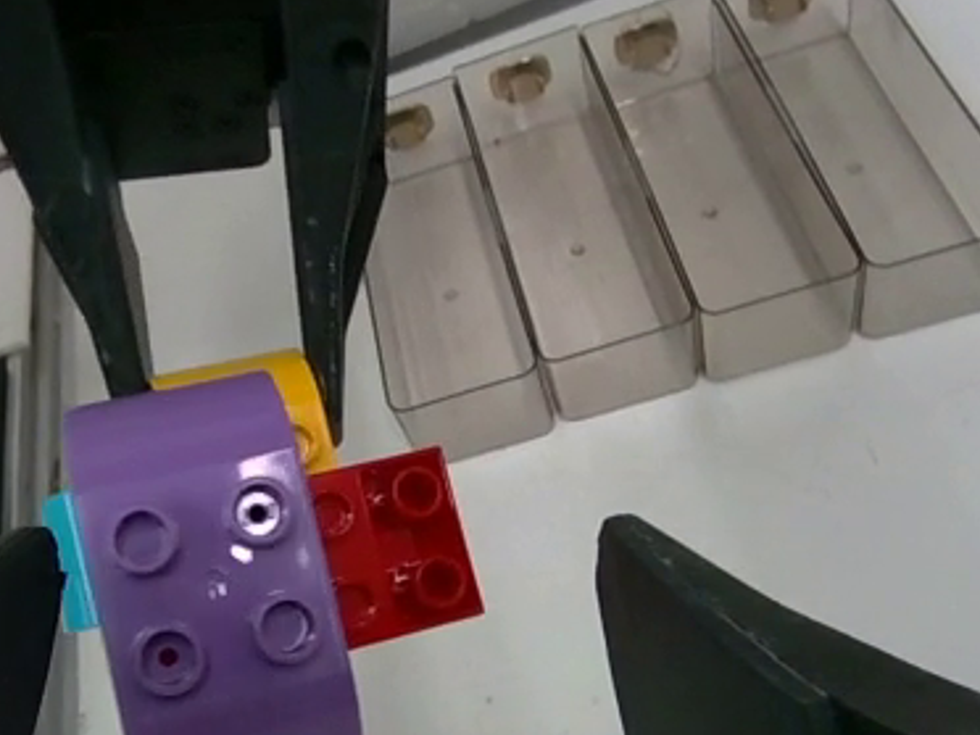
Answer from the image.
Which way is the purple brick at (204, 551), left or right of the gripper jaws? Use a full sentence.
With respect to the fingers, the purple brick at (204, 551) is located on the left.
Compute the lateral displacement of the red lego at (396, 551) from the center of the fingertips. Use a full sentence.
The arm's lateral step to align the jaws with the red lego at (396, 551) is 1.1 cm right.
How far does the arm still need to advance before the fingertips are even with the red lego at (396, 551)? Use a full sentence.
The forward offset of the red lego at (396, 551) from the gripper's fingertips along the approach axis is 1.9 cm.
